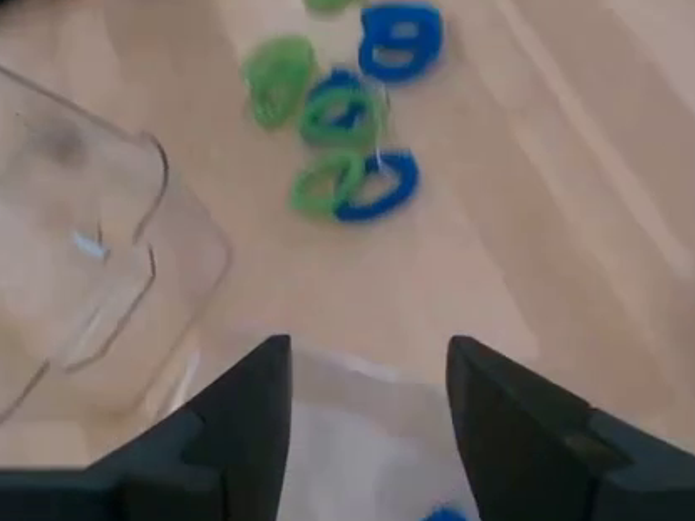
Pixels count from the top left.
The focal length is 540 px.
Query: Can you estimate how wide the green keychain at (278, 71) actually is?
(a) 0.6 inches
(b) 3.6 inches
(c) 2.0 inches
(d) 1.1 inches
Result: c
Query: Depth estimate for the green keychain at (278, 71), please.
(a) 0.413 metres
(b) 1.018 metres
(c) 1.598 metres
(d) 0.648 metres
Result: a
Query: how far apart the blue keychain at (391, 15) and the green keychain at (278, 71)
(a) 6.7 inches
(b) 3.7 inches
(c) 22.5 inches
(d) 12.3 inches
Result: b
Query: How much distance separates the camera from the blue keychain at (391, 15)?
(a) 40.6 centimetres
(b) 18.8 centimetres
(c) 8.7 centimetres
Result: a
